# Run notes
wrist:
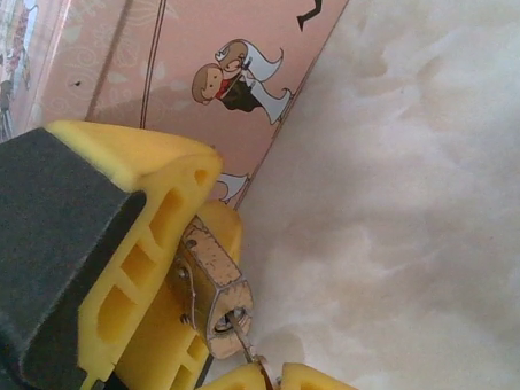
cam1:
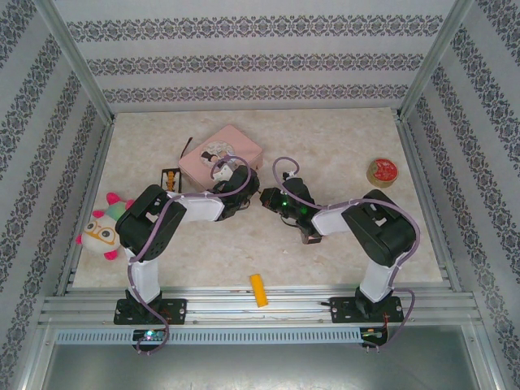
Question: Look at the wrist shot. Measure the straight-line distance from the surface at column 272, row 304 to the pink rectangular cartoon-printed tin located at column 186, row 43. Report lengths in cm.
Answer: My estimate is 9.4 centimetres.

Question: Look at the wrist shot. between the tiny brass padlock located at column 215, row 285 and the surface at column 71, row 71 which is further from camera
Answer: It's the surface at column 71, row 71.

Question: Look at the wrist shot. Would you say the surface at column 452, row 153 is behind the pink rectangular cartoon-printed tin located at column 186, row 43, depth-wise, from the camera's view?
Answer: no

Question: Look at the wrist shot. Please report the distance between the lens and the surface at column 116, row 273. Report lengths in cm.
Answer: Roughly 8.4 centimetres.

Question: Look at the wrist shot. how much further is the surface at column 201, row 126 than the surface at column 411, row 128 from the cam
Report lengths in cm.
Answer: 3.2 centimetres, approximately.

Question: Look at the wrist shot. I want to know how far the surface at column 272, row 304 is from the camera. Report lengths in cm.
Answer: Depth: 16.3 centimetres.

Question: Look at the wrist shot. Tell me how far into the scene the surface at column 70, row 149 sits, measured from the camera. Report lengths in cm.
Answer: Close to 9.5 centimetres.

